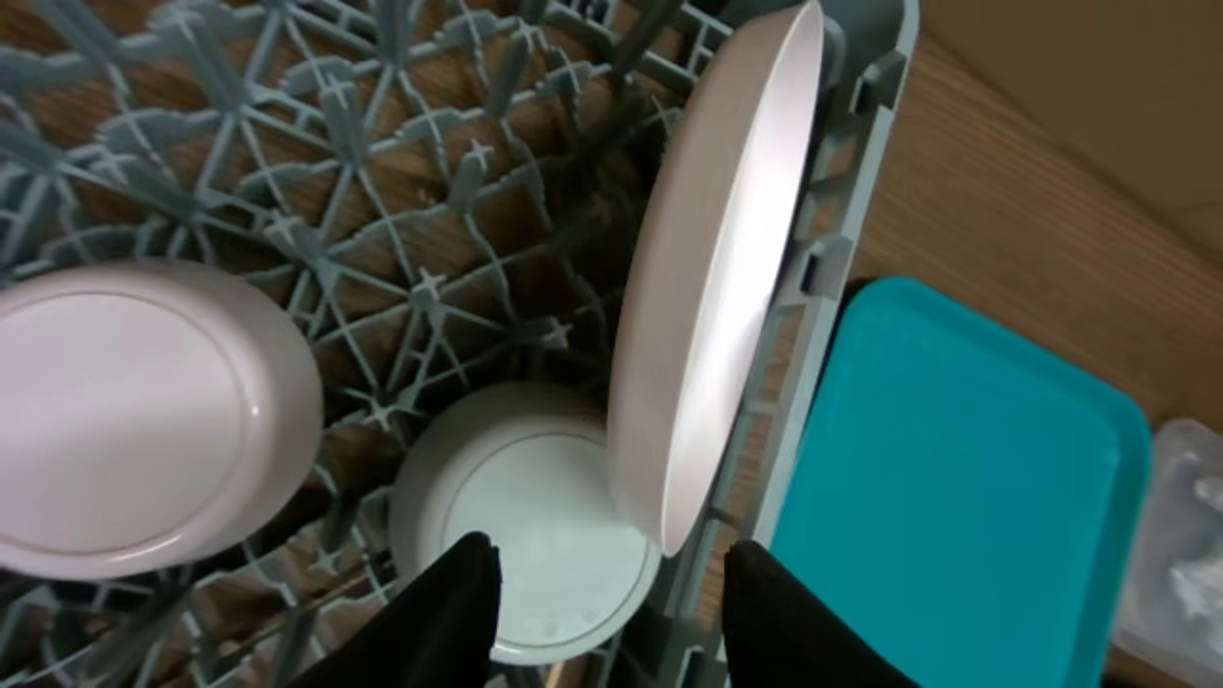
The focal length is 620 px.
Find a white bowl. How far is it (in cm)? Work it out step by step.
Location: (163, 388)
Edge pixels: (160, 264), (160, 566)
Size in the image = 566 - 264 = 302 px
True size ≈ 9.9 cm
Distance = focal length × true size / size in the image = 620 × 9.9 / 302 = 20.3 cm
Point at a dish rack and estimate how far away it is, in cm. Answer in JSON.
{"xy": [388, 153], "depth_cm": 30.3}
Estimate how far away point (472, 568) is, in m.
0.080
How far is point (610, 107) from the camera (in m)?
0.340
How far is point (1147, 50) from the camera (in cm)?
36.9
